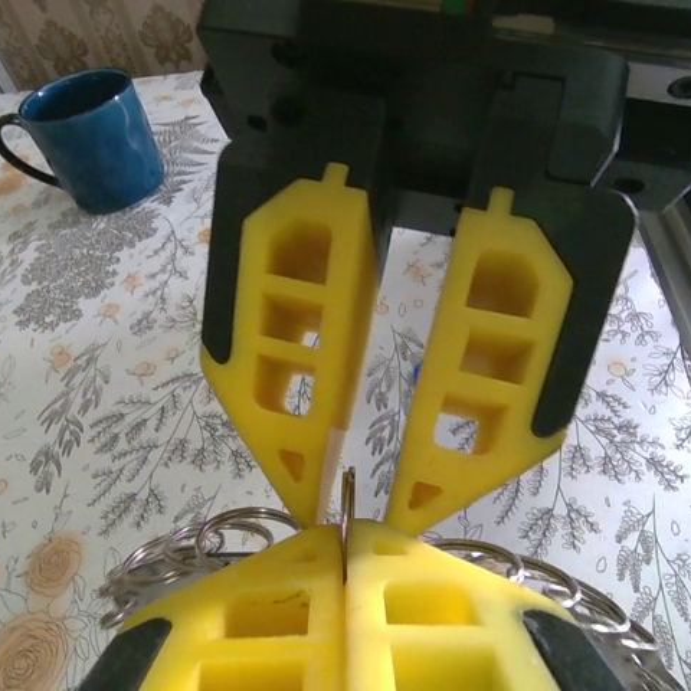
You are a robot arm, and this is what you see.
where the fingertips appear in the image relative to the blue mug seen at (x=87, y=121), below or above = below
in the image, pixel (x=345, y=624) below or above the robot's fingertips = below
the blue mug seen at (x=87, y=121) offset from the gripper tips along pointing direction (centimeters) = 36
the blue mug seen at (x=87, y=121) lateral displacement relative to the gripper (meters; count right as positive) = -0.18
